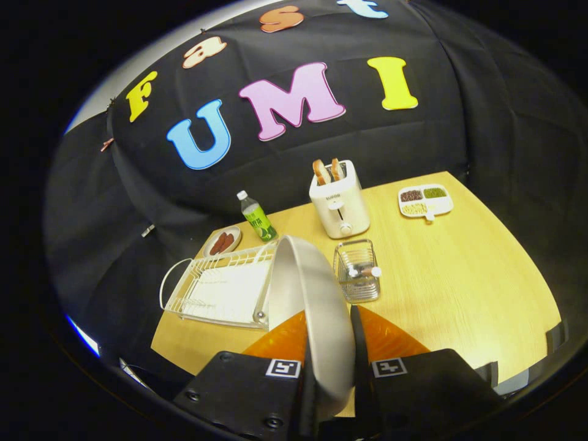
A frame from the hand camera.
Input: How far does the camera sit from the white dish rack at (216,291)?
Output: About 55.2 cm
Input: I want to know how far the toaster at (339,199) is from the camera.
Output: About 46.0 cm
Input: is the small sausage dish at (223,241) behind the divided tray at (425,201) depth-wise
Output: Yes
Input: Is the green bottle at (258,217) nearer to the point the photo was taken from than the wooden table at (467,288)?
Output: No
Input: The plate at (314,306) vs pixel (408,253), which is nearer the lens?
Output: The plate at (314,306)
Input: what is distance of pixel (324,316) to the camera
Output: About 9.2 cm
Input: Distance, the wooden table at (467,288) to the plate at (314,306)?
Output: About 33.8 cm
